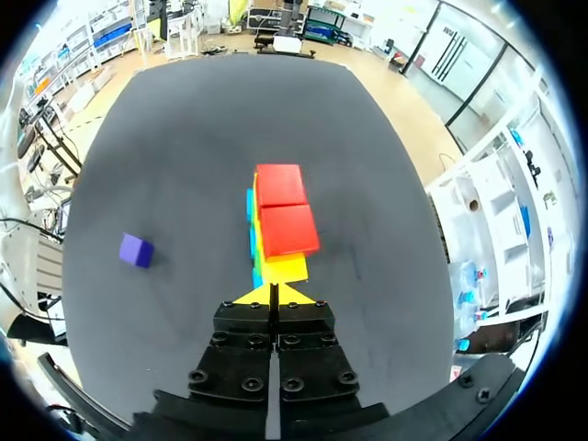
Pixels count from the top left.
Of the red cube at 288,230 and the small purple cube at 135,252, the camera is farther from the small purple cube.
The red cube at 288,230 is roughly 32 millimetres across.
